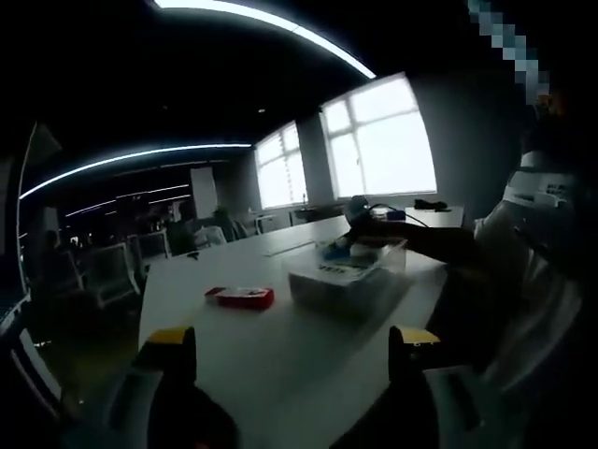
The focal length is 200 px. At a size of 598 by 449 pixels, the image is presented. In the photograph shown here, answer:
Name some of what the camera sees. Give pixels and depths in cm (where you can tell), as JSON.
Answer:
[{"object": "red box", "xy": [240, 296], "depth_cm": 34.4}, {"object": "clear bin", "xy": [350, 281]}]

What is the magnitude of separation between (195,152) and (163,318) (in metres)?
5.41

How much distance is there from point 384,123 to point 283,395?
2.97 m

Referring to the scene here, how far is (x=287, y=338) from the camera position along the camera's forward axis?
0.810ft

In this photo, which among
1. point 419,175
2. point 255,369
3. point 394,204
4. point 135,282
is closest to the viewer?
point 255,369

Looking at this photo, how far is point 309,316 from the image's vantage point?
29.5 centimetres

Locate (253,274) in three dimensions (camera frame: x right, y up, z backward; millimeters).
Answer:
(-118, -102, -539)

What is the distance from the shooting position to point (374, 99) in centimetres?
218.4

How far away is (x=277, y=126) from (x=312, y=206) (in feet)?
6.86

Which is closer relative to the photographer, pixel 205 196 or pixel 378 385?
pixel 378 385

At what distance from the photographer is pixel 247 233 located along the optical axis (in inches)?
71.35

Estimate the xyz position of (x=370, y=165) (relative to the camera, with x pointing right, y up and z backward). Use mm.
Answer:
(1087, 1064, -2602)

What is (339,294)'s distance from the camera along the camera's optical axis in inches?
10.43

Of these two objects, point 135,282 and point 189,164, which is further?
point 189,164

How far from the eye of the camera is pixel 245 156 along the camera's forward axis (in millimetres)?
5193

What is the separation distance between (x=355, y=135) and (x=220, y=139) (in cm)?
323.8

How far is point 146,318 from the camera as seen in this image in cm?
30.8

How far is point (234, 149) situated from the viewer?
5.26m
